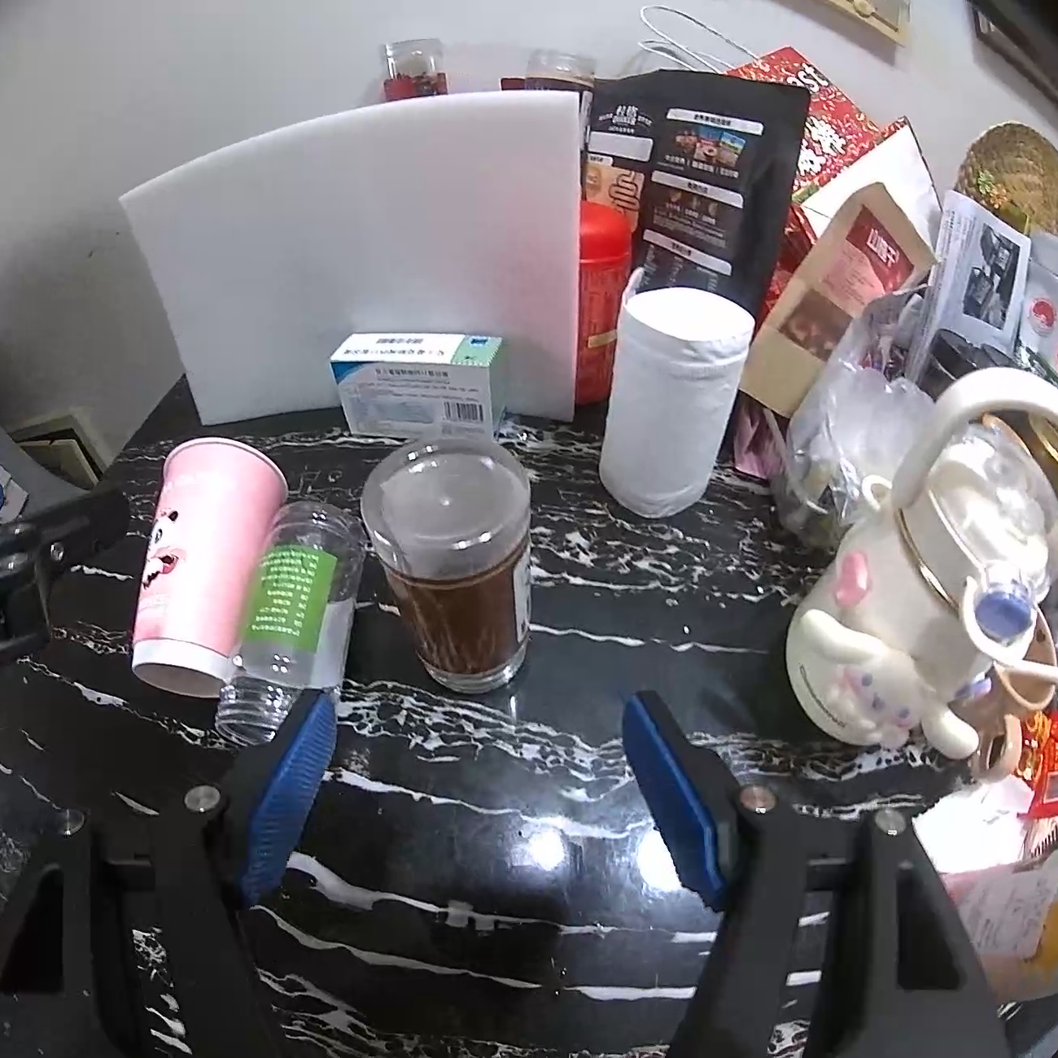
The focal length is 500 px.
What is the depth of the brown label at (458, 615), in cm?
20.6
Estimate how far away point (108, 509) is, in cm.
12.3
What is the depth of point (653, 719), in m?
0.10
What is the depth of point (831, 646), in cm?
15.9
